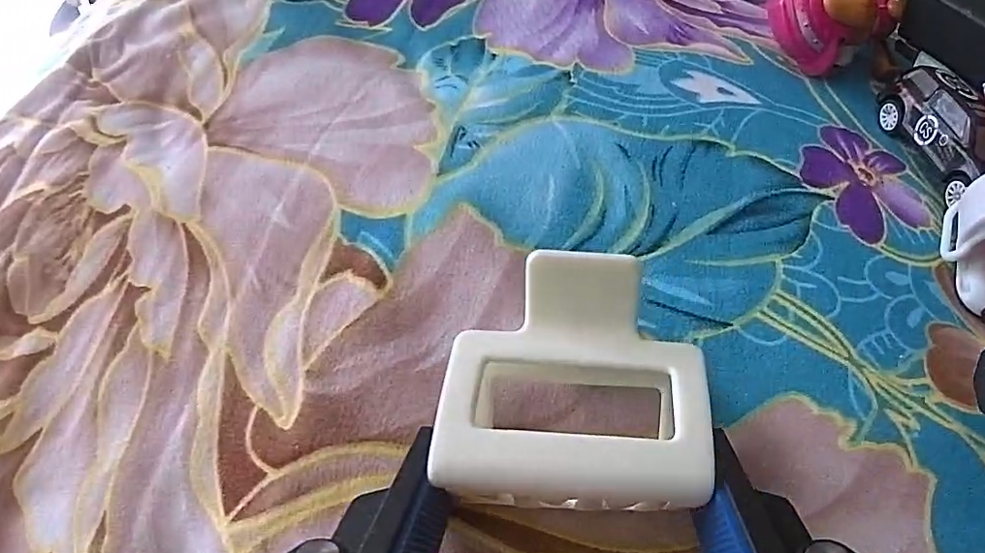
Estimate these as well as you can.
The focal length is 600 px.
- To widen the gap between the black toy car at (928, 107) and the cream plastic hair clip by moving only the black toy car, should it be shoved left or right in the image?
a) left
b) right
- b)
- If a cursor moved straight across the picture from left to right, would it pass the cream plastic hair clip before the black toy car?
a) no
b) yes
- b)
